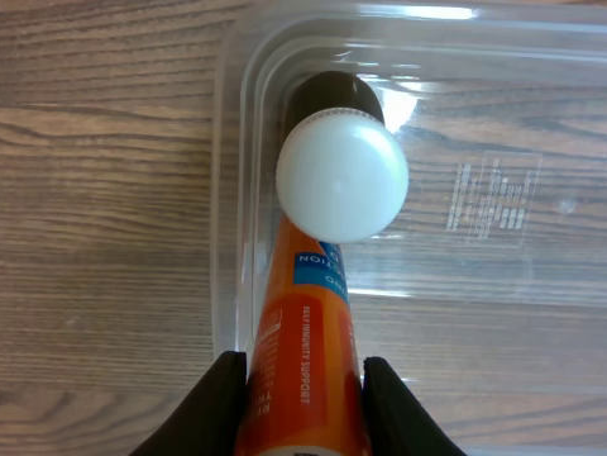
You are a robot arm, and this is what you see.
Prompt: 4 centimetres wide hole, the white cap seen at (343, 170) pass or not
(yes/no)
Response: Yes

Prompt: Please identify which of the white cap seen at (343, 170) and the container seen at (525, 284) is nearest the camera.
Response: The white cap

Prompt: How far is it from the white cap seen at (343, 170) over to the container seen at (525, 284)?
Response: Approx. 18.4 centimetres

